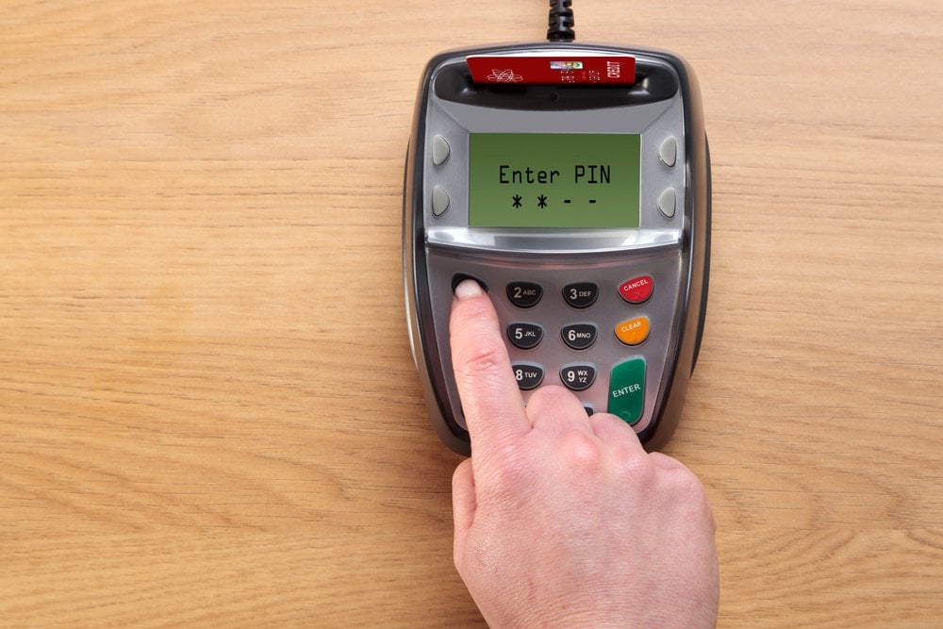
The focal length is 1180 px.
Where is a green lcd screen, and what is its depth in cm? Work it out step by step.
Location: (554, 180)
Endpoints: (469, 178), (636, 180)
Apparent size = √((636 - 469)² + (180 - 178)²) = 167 px
Physical size ≈ 5.4 cm
Distance = focal length × physical size / apparent size = 1180 × 5.4 / 167 = 38.2 cm
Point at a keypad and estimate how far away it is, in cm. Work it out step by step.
Location: (586, 339)
Endpoints: (476, 278), (644, 365)
Apparent size = √((644 - 476)² + (365 - 278)²) = 189 px
Physical size ≈ 6.2 cm
Distance = focal length × physical size / apparent size = 1180 × 6.2 / 189 = 38.7 cm
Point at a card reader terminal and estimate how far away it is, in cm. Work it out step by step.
Location: (561, 230)
Endpoints: (521, 46), (649, 448)
Apparent size = √((649 - 521)² + (448 - 46)²) = 422 px
Physical size ≈ 13.7 cm
Distance = focal length × physical size / apparent size = 1180 × 13.7 / 422 = 38.3 cm
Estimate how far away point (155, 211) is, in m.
0.419
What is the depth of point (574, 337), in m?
0.385
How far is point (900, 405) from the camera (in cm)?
40.9
